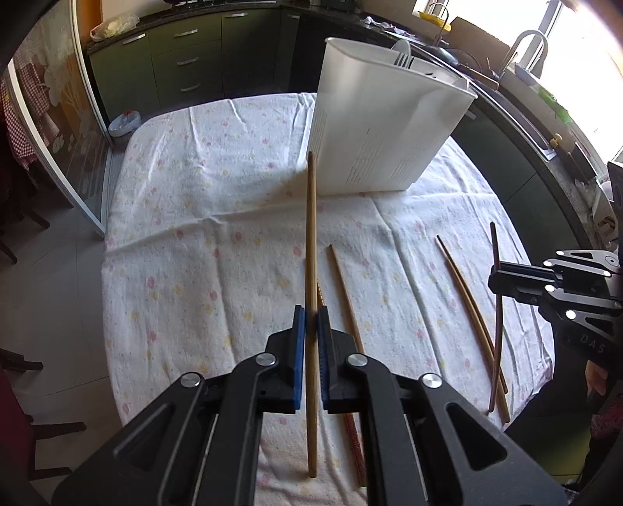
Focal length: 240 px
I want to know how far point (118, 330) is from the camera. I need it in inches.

6.4

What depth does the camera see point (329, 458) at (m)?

0.147

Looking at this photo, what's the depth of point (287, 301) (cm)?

20.4

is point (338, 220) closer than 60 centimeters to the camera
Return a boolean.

true

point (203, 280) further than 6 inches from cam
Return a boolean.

true

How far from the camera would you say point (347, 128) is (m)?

0.176

